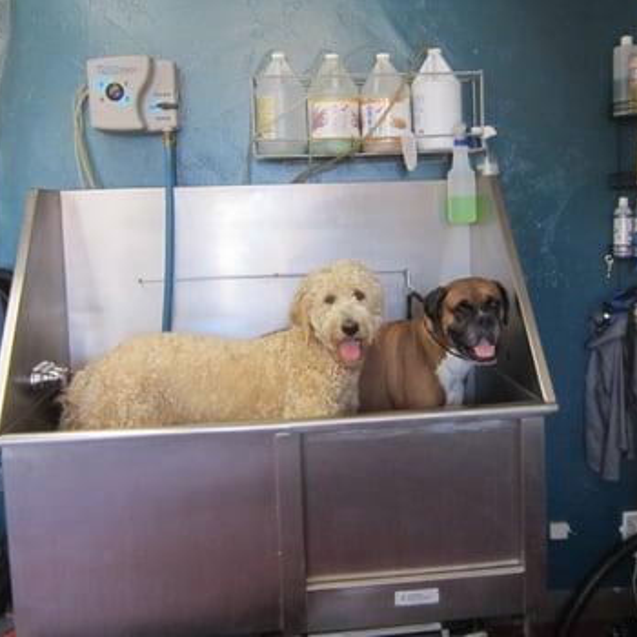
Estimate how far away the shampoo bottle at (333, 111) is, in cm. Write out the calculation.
Edge pixels: (331, 52), (335, 156)
Actual size: about 27.3 cm
Size in pixels = sqrt((335 - 331)^2 + (156 - 52)^2) = 104 px
Focal length: about 680 px
Depth = focal length * actual size / size in pixels = 680 * 27.3 / 104 = 178.5 cm
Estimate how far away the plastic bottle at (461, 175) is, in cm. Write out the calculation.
Edge pixels: (462, 126), (461, 224)
Actual size: about 26.6 cm
Size in pixels = sqrt((462 - 461)^2 + (224 - 126)^2) = 98 px
Depth = focal length * actual size / size in pixels = 680 * 26.6 / 98 = 184.6 cm
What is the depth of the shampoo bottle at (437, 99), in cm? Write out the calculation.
Edge pixels: (434, 47), (440, 151)
Actual size: about 27.6 cm
Size in pixels = sqrt((440 - 434)^2 + (151 - 47)^2) = 104 px
Depth = focal length * actual size / size in pixels = 680 * 27.6 / 104 = 180.5 cm
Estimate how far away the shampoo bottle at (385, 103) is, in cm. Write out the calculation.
Edge pixels: (385, 52), (385, 154)
Actual size: about 27.0 cm
Size in pixels = 154 - 52 = 102 px
Depth = focal length * actual size / size in pixels = 680 * 27.0 / 102 = 180.0 cm
